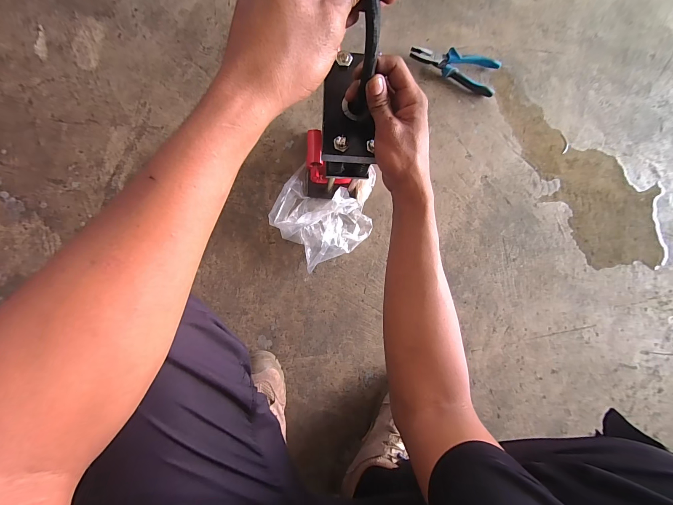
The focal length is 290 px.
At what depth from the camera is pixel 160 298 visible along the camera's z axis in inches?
6.99

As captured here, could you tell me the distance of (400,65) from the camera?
1.007ft

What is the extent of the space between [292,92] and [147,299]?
159 millimetres

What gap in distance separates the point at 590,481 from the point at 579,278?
54.2 centimetres

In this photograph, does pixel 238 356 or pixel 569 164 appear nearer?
pixel 238 356

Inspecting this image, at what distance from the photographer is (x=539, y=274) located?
63.8 centimetres

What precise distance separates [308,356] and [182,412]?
377mm

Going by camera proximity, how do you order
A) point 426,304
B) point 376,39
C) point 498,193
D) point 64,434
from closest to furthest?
1. point 64,434
2. point 376,39
3. point 426,304
4. point 498,193

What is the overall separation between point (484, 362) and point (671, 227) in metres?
0.54

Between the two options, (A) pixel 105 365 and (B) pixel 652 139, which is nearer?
(A) pixel 105 365

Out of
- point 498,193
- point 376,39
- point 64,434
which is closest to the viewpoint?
point 64,434

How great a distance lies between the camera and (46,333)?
147mm

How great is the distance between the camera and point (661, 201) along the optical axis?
26.30 inches

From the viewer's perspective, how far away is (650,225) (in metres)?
0.67

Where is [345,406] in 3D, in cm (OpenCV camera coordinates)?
(1.8, 31.2, 59.0)

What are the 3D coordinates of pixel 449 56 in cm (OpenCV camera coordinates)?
(23.8, -41.3, 61.1)

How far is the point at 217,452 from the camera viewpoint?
0.24 m

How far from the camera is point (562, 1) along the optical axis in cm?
65.4

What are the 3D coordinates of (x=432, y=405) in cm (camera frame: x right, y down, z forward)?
(10.1, 16.0, 30.5)

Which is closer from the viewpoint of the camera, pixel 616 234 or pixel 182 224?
pixel 182 224

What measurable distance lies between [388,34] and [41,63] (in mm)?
680

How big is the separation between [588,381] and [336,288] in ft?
1.96

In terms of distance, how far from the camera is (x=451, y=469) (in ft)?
0.82
